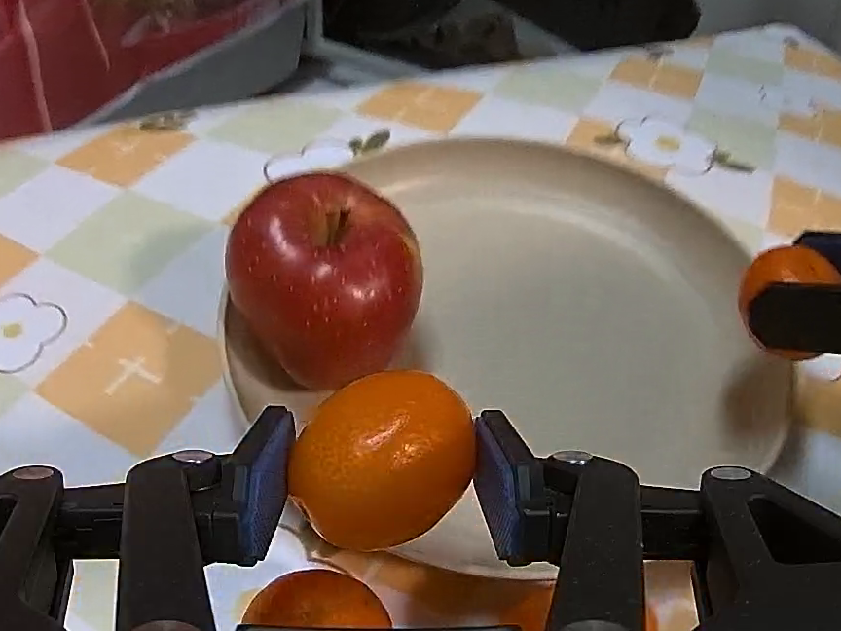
If you set aside whichever of the red apple at (324, 292) and the oval orange at (383, 474) is farther from the camera, is the red apple at (324, 292) what remains? -> no
If the photo is revealed on screen with a downward wipe, which of the oval orange at (383, 474) or the red apple at (324, 292) shows up first? -> the red apple
